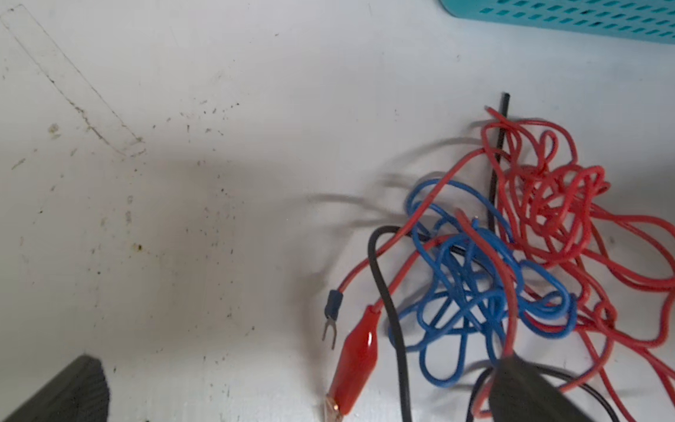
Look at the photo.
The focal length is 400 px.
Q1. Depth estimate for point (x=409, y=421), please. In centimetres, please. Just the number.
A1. 19.6

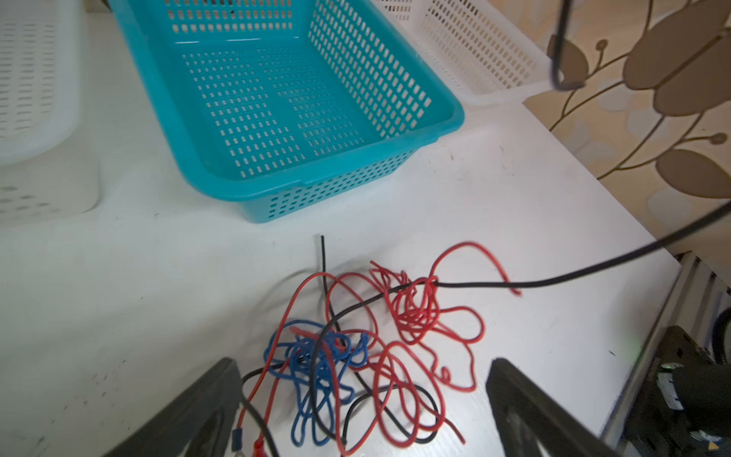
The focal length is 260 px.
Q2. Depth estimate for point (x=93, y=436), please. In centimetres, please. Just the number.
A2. 16.3

